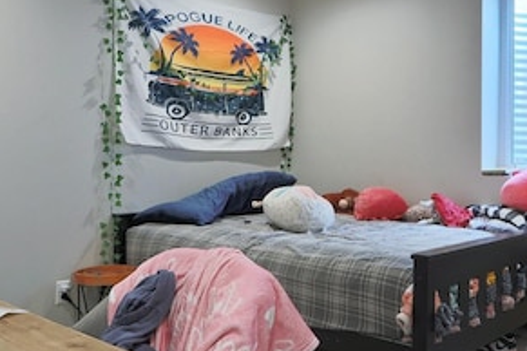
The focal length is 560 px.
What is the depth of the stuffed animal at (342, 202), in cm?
372.9
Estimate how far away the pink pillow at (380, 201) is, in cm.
339.8
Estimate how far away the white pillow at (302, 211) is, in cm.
294.5
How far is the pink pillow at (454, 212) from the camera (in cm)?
317.2
